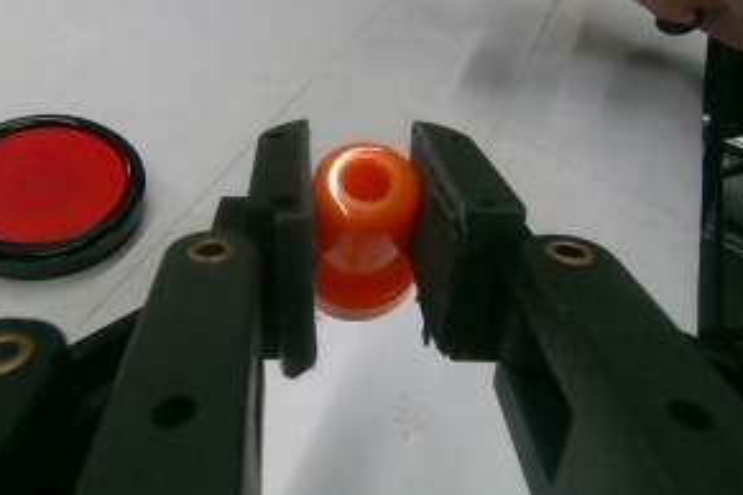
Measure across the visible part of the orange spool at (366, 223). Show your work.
Real span ≈ 3.3 cm
Edge pixels: (366, 144), (366, 317)
Span in the image = 317 − 144 = 173 px
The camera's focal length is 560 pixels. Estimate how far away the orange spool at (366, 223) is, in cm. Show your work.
Distance from the camera = focal length × real span ÷ span in the image = 560 × 3.3 ÷ 173 = 10.7 cm
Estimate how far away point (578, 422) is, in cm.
5.9
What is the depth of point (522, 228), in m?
0.080
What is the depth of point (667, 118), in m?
0.318
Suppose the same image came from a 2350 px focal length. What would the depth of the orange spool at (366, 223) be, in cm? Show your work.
Distance from the camera = focal length × real span ÷ span in the image = 2350 × 3.3 ÷ 173 = 44.8 cm
